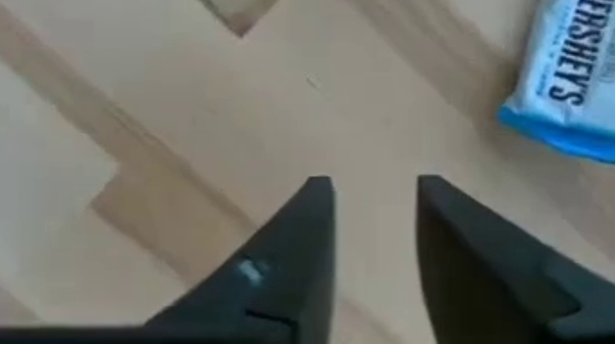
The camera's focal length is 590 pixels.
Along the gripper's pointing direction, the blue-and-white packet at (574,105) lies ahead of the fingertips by 4 cm.
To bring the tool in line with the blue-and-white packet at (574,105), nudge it right.
